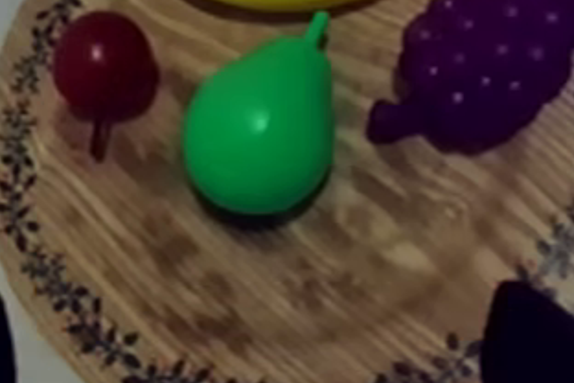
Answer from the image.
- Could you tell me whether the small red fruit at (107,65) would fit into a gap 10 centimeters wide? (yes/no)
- yes
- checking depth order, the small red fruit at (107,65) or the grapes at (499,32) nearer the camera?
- the grapes
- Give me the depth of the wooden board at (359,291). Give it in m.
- 0.318 meters
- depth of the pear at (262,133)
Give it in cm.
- 28.6 centimeters
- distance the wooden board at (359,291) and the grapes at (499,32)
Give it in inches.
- 5.1 inches
